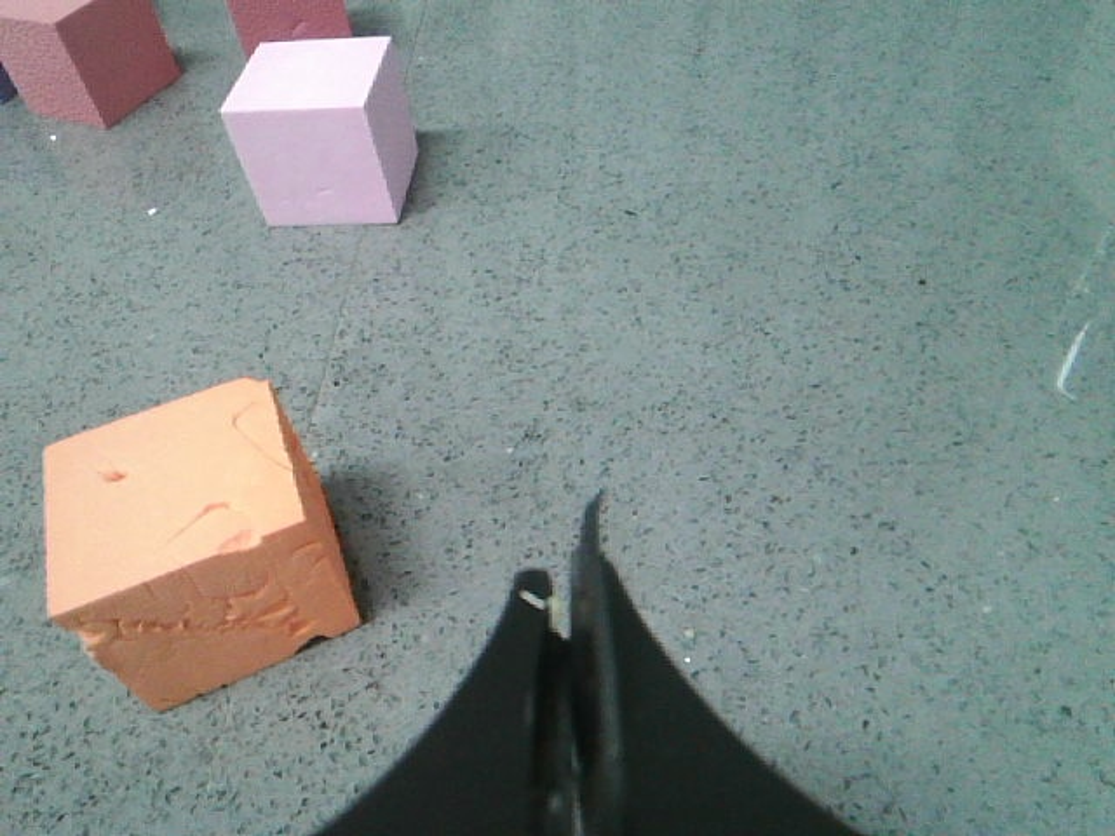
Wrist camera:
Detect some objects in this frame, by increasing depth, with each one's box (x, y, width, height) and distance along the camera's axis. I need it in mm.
- orange block: [44, 378, 315, 331]; 218 mm
- pink block: [221, 37, 197, 188]; 365 mm
- pink block: [0, 0, 181, 127]; 459 mm

